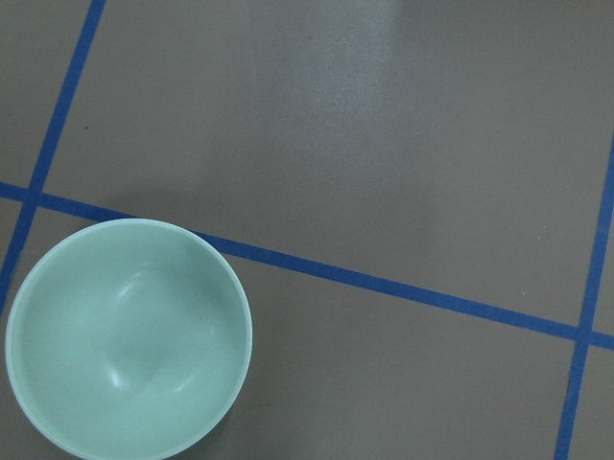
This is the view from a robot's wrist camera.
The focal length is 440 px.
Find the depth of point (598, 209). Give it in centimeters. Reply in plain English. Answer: From the viewpoint of this photo, point (598, 209) is 32.6 cm away.
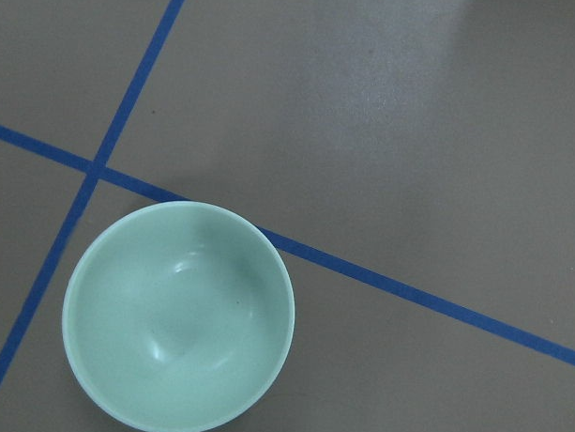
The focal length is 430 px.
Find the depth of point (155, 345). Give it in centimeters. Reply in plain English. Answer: From the viewpoint of this photo, point (155, 345) is 29.0 cm away.
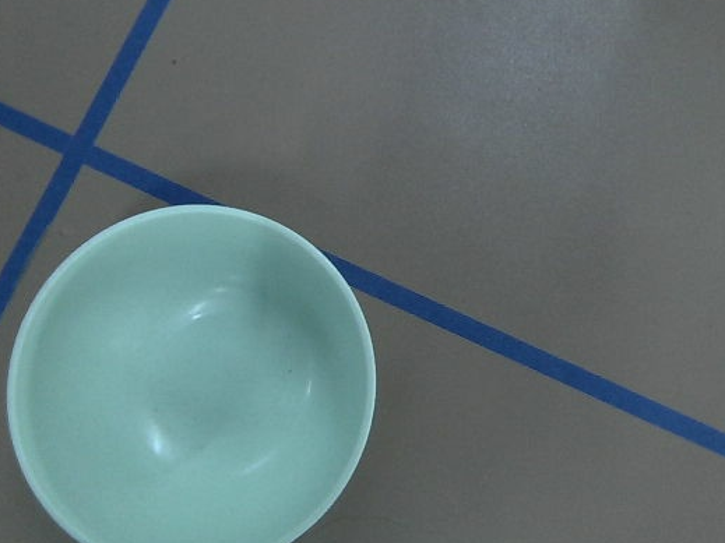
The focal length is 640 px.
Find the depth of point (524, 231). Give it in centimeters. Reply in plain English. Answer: From the viewpoint of this photo, point (524, 231) is 30.1 cm away.
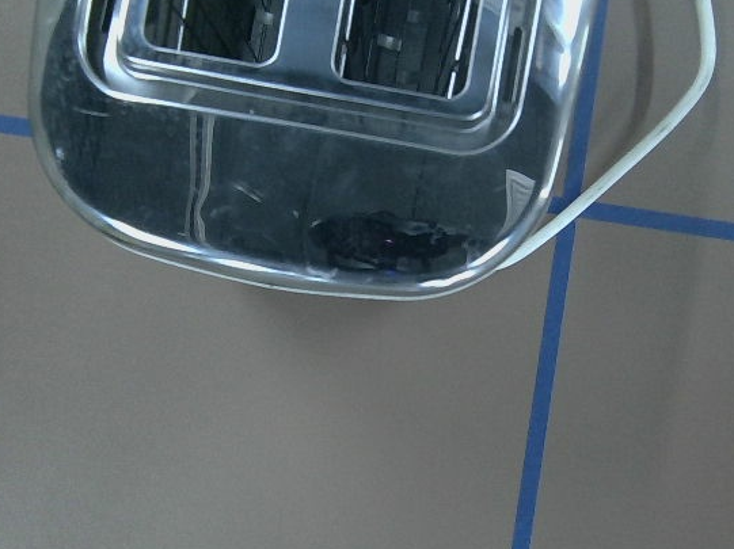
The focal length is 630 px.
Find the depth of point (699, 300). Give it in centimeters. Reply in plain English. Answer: From the viewpoint of this photo, point (699, 300) is 35.3 cm away.
